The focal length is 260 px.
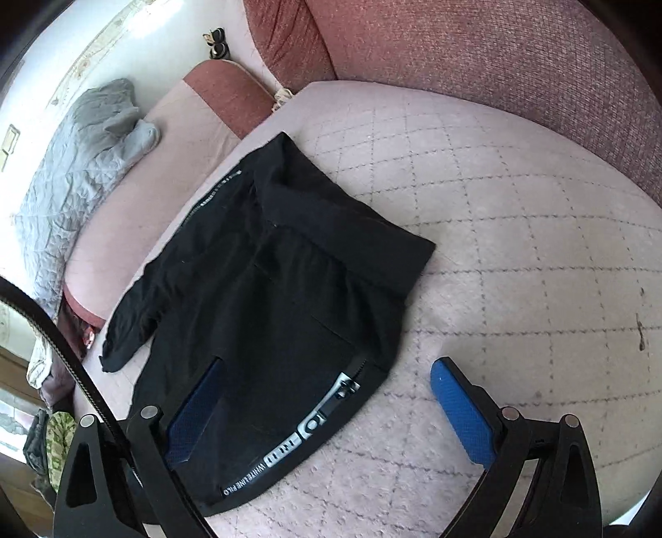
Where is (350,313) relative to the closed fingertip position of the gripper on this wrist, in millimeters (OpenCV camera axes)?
(12, -22, 5)

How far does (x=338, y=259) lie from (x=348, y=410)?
0.281 feet

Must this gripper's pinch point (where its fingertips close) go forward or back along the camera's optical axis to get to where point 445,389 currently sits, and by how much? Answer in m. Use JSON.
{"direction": "back", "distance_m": 0.040}

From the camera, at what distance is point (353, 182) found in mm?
197

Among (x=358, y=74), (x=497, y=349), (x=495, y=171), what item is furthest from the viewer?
(x=358, y=74)

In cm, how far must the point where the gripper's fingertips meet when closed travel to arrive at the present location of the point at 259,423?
6.7

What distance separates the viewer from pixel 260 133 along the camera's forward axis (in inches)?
14.93

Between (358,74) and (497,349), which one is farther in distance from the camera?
(358,74)

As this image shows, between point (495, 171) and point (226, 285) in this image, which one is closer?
point (495, 171)

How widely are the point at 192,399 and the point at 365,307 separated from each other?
9.5 centimetres

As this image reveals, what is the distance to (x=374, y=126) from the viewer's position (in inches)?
8.65

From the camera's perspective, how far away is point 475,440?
0.062m

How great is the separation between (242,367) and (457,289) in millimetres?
141

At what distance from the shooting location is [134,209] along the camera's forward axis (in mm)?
413

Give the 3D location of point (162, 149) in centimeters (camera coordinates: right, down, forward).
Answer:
(-32.6, -27.0, 37.5)

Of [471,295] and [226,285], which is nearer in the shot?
[471,295]

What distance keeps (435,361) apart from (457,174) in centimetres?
12.6

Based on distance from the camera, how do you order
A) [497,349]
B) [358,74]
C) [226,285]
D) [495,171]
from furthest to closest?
[358,74], [226,285], [495,171], [497,349]

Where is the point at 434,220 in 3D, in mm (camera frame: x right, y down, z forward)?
(66, -40, 143)

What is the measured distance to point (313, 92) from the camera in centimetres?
36.7

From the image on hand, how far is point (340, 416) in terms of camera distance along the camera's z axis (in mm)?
120

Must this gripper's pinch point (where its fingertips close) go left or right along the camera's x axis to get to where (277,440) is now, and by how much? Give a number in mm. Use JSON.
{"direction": "left", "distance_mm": 30}

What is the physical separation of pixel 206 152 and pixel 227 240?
12.69 inches

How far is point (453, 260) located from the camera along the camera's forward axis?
0.413 feet

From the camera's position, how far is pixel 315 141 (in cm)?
25.9

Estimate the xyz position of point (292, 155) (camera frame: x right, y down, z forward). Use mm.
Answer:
(-36, -136, 241)

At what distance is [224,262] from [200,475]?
0.608ft
